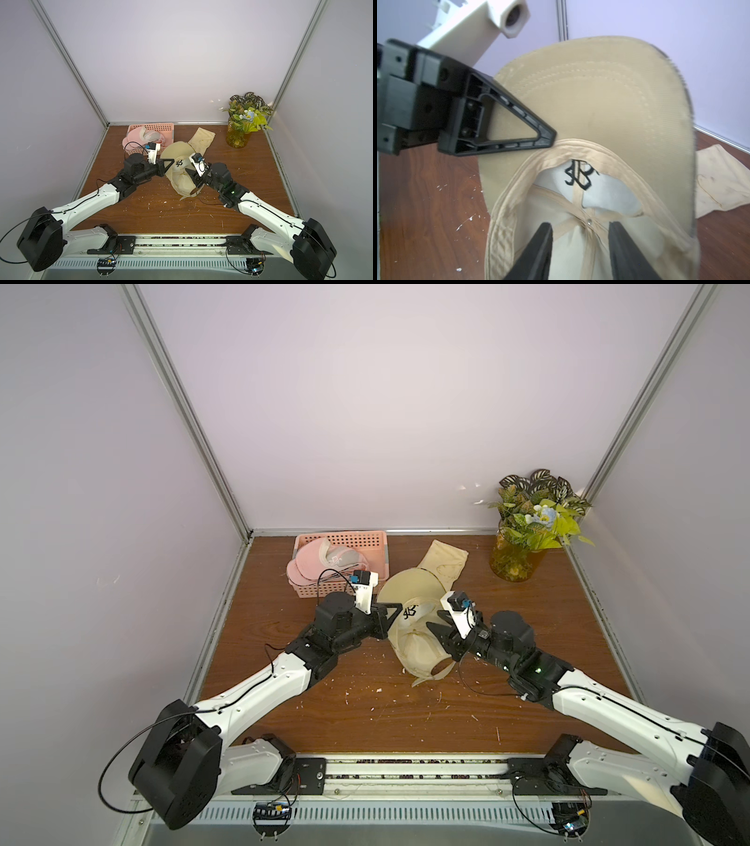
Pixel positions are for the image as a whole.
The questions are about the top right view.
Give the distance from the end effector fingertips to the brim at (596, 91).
Estimated at 0.091 metres.
